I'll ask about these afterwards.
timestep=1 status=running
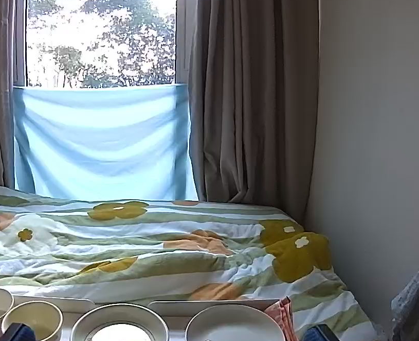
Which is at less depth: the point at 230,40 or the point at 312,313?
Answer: the point at 312,313
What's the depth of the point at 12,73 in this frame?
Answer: about 4.1 ft
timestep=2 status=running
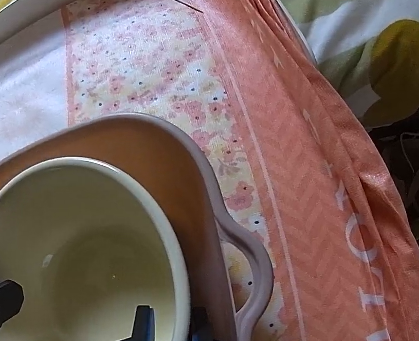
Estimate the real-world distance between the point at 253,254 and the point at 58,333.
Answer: about 0.4 ft
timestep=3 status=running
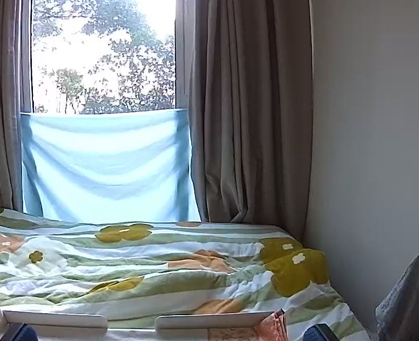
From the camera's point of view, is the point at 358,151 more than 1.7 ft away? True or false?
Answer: true
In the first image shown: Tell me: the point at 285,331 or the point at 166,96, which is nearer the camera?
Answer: the point at 285,331
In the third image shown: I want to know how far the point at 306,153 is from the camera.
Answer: about 5.0 ft
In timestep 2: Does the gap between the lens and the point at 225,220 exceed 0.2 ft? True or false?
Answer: true
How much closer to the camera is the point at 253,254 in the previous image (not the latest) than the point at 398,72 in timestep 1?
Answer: 2.5 ft
